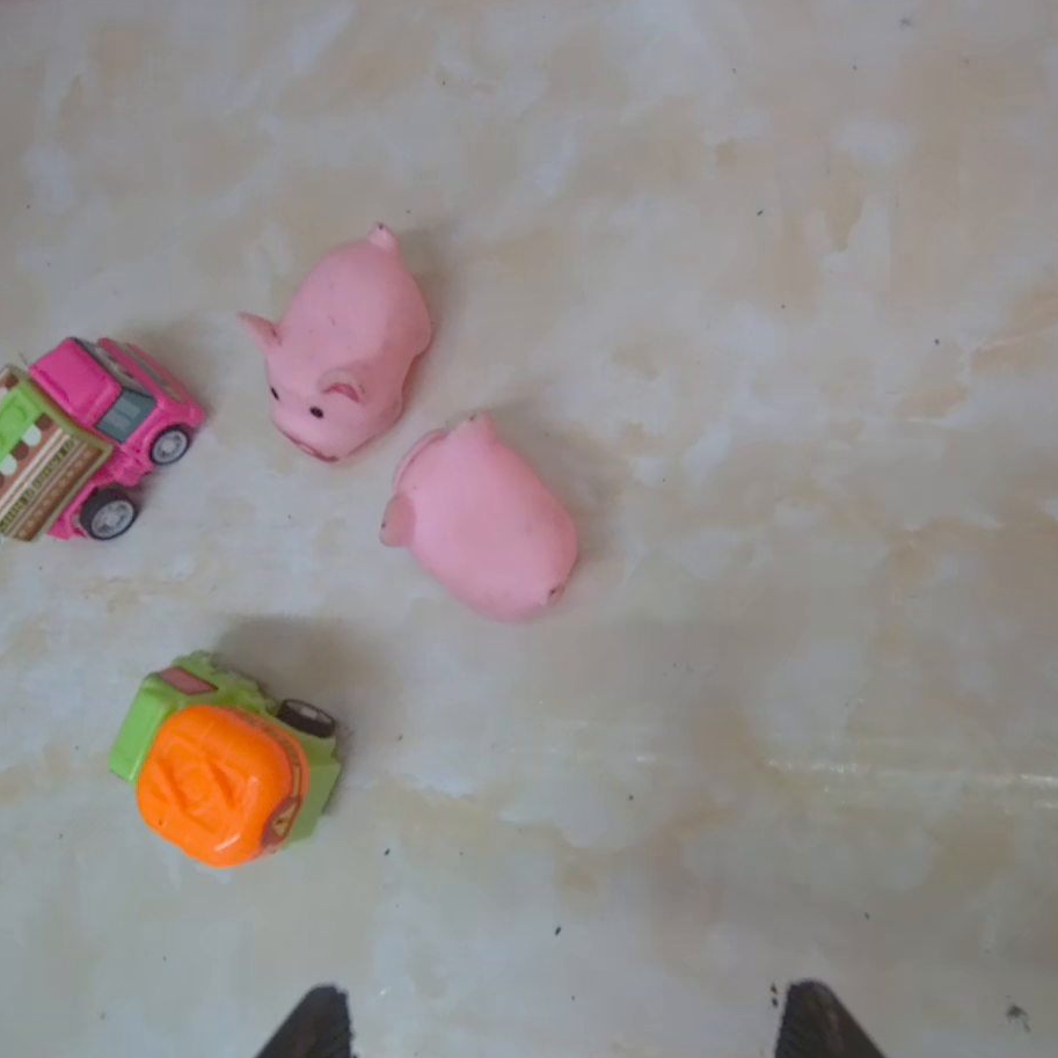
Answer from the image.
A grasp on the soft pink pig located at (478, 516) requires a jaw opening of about 29 millimetres.
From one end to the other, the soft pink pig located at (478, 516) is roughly 42 millimetres.
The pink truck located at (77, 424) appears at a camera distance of 178 millimetres.
